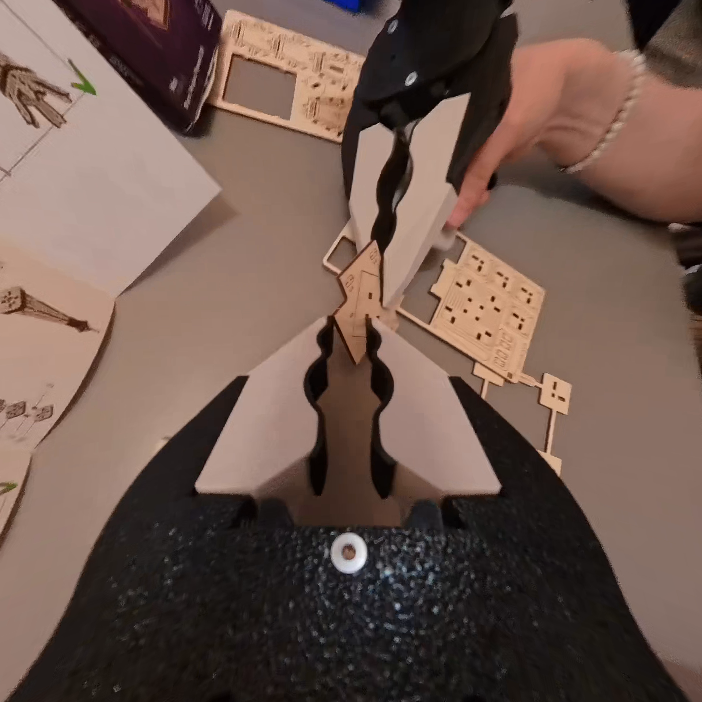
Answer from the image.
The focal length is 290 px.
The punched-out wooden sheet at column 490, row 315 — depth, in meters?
0.23 meters
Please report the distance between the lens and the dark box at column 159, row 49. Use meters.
0.17 meters
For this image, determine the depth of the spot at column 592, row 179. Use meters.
0.25 meters
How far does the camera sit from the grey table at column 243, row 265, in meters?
0.19 meters
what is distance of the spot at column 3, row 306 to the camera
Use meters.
0.13 meters
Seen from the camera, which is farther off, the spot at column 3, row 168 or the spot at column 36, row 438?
the spot at column 36, row 438
